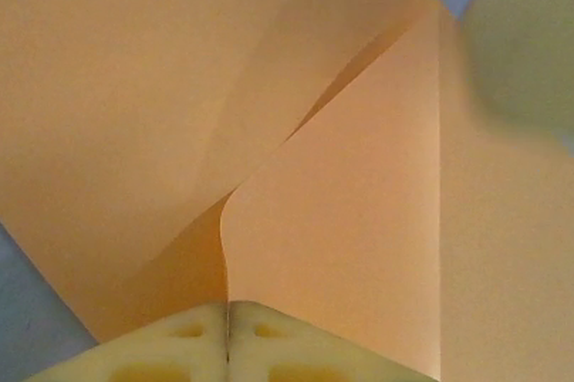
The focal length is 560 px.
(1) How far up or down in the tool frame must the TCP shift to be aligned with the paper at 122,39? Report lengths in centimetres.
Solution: Up: 4 centimetres.
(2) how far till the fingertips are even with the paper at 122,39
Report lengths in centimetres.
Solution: ~2 centimetres.
